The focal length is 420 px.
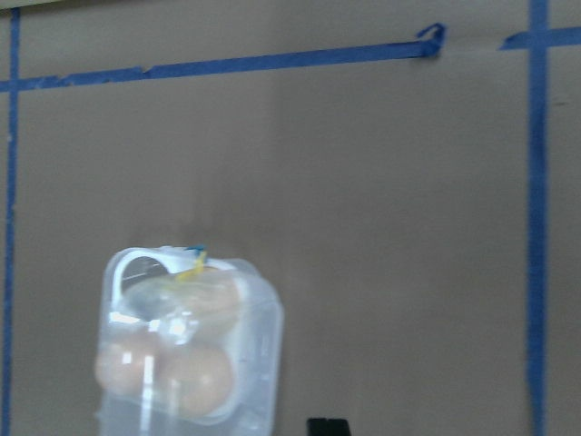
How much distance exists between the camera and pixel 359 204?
0.881 ft

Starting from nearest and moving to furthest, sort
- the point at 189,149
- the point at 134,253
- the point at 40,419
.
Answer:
the point at 134,253 → the point at 189,149 → the point at 40,419

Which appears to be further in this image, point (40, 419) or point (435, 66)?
point (40, 419)

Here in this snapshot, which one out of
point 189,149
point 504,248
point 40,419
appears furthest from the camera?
point 40,419

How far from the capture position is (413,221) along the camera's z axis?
0.259 meters

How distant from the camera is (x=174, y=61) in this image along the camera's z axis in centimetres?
30.9

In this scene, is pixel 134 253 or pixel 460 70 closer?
pixel 460 70

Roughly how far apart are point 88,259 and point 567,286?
32.8 cm

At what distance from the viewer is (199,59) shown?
303 millimetres

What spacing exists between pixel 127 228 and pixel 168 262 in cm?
6.9

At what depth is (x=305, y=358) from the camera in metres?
0.277

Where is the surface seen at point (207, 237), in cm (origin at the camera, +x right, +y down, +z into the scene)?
(-6.0, 1.5, 29.9)

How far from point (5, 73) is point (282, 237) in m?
0.282

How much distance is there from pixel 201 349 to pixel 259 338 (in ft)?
0.129

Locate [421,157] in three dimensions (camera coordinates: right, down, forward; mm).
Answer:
(80, -36, 258)

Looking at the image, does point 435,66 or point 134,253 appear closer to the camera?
point 435,66

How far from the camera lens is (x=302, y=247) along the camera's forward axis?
10.99 inches

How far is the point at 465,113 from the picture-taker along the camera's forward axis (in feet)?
0.822

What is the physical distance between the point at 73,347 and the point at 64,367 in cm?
1.9

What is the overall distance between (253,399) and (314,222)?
126 millimetres

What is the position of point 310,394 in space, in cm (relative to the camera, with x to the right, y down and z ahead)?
(1.3, 11.7, 27.6)

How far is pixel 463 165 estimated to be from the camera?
251 mm

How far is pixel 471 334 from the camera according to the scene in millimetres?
249
